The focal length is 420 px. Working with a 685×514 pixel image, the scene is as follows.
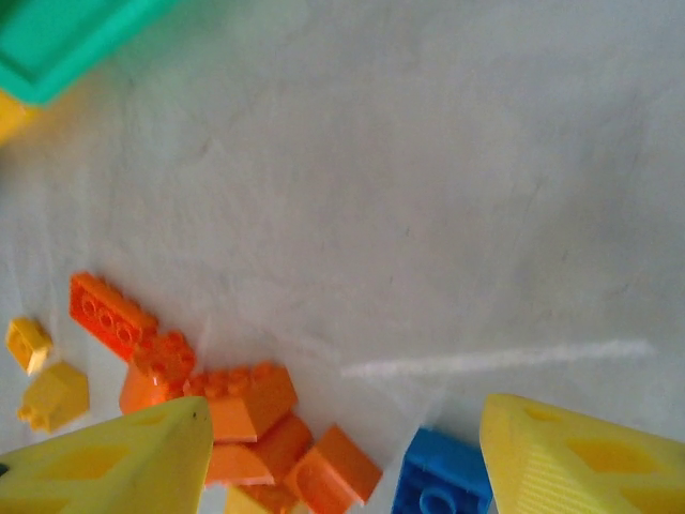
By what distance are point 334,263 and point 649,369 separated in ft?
0.369

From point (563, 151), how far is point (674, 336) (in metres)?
0.064

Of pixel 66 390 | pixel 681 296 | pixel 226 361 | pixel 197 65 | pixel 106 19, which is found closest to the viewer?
pixel 681 296

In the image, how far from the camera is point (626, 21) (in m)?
0.111

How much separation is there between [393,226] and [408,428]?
0.284 ft

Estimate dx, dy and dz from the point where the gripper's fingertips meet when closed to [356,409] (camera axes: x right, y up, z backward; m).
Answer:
(0.007, -0.032, -0.095)

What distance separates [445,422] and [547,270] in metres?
0.074

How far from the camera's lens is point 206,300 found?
217mm

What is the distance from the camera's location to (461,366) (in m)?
0.158

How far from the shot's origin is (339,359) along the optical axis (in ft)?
0.608

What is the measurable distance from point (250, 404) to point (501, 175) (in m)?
0.134

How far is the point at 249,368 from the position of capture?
0.210 metres

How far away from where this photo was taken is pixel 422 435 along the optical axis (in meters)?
0.164

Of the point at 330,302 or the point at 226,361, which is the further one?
the point at 226,361

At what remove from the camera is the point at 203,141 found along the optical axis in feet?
0.628

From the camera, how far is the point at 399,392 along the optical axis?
0.175 meters

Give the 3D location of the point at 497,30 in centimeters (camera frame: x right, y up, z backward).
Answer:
(4.8, 6.9, -12.6)

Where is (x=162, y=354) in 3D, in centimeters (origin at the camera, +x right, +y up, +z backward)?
(-9.0, -5.0, -21.6)

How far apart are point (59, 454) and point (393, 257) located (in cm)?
11.9

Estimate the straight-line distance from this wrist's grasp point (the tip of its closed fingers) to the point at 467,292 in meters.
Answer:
0.077

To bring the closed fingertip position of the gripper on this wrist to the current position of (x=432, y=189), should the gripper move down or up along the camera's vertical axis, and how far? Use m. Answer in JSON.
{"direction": "up", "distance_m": 0.059}

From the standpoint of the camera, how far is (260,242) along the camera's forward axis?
19.0 centimetres

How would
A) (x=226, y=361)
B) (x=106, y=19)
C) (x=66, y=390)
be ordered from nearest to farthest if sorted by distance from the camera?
(x=106, y=19)
(x=226, y=361)
(x=66, y=390)

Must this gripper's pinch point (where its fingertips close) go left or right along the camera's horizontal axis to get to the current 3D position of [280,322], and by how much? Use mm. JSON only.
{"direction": "left", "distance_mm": 28}

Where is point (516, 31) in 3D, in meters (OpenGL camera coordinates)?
(0.053, 0.067, -0.123)

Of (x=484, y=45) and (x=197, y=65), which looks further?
(x=197, y=65)

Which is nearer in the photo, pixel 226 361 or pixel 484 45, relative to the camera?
pixel 484 45
